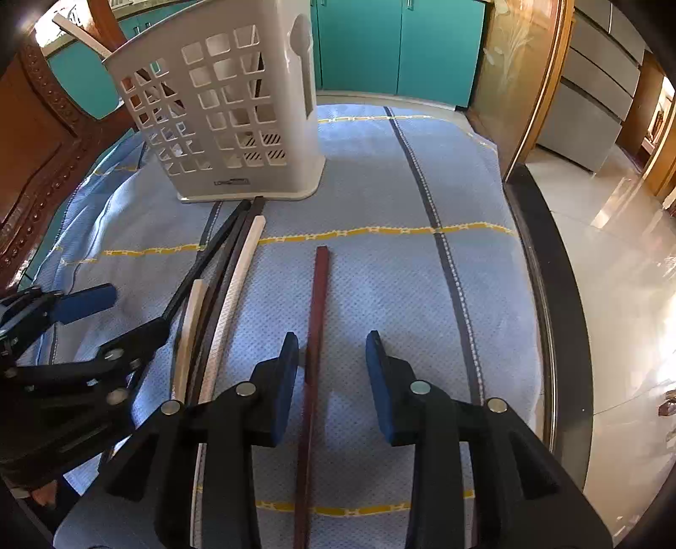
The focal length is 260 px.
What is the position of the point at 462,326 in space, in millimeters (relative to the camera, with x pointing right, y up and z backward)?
(68, -28, -127)

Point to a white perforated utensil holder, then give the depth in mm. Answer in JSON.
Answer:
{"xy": [237, 126], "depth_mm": 139}

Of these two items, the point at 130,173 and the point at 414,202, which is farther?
the point at 130,173

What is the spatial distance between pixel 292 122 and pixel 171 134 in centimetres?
9.8

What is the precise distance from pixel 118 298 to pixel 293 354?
0.158m

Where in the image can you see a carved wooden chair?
(38, 139)

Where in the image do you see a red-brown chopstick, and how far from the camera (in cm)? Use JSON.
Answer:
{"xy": [319, 317], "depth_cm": 13.8}

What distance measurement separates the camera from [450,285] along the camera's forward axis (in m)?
0.141

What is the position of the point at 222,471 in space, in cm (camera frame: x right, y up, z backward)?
(-2.7, -4.8, -4.5)

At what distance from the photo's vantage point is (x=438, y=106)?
3.944ft

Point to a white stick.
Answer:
(80, 33)

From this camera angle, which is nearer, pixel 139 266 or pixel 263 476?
pixel 263 476

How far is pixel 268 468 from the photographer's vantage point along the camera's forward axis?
0.098 meters

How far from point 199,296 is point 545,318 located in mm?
819

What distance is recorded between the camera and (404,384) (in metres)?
0.083

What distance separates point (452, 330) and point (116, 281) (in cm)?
24.6

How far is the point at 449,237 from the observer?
15.9 cm

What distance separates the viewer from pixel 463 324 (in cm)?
12.7

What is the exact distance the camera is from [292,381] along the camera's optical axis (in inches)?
4.01

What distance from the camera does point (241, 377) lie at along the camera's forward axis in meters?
0.124

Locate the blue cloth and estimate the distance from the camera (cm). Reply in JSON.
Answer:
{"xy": [422, 295], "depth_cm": 14.0}

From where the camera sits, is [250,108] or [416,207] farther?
[416,207]
